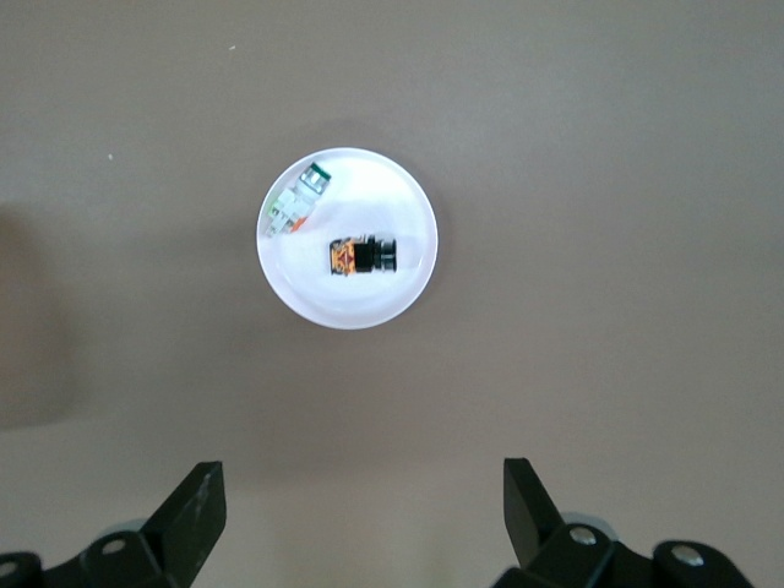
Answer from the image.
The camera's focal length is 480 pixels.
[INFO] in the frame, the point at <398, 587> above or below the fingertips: Below.
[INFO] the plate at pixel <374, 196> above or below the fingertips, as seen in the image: Above.
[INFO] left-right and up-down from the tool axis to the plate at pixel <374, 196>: 0.7 cm to the left / 12.3 cm up.
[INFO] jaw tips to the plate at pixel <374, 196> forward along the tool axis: 33.9 cm.
